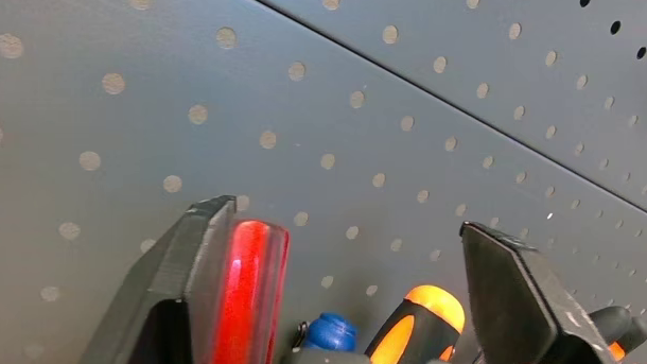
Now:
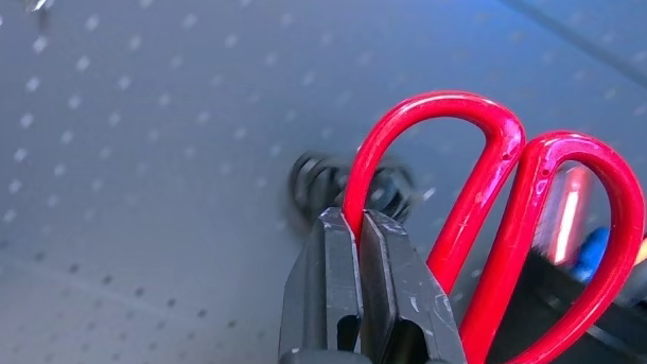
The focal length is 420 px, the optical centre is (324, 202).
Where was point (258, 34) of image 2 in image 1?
out of view
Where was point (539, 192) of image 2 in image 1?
moved
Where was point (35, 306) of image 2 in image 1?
out of view
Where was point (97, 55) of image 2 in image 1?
out of view
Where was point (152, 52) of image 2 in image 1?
out of view
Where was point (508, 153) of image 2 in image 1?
moved
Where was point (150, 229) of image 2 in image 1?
out of view
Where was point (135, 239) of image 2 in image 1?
out of view
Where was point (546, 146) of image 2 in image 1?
moved
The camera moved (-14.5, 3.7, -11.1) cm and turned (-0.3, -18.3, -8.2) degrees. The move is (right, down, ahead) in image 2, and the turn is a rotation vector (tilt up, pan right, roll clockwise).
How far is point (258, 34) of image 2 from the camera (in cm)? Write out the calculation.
Same point in image 1: out of view, so can't triangulate
Depth ≈ 23.3 cm
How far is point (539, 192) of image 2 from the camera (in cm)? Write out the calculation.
Same point in image 1: it moved, so can't triangulate
Depth ≈ 10.3 cm
